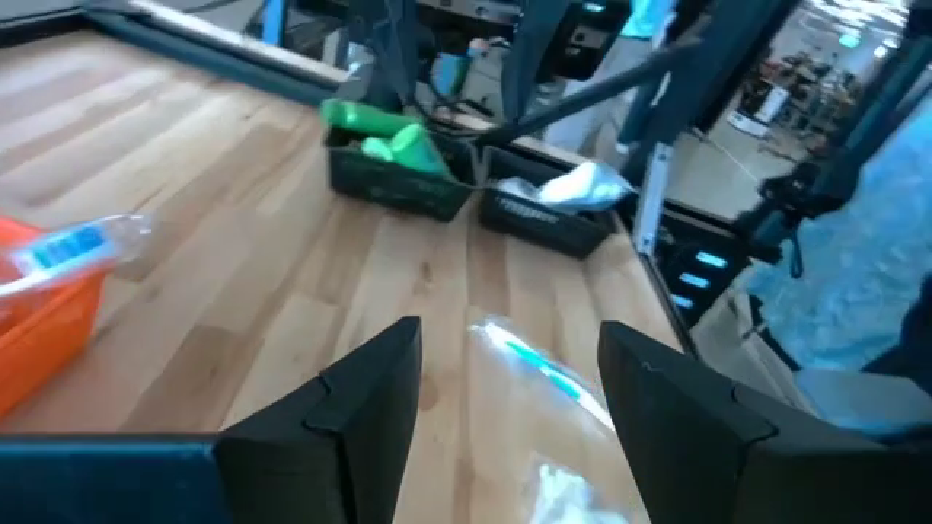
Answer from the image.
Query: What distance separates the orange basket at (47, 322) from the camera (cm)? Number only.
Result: 21.4
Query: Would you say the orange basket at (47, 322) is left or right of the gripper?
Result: left
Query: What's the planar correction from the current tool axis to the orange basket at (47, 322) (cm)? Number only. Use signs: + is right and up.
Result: [-20.4, -4.2]
